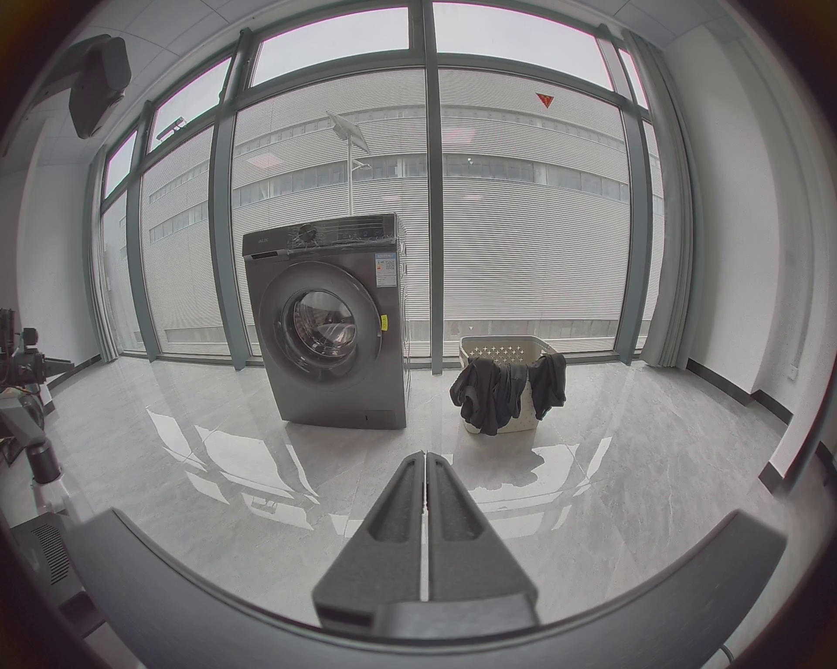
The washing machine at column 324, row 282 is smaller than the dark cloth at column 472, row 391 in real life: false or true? false
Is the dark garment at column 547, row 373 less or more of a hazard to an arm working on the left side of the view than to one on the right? less
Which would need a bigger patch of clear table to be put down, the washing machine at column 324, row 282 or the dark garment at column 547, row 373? the washing machine
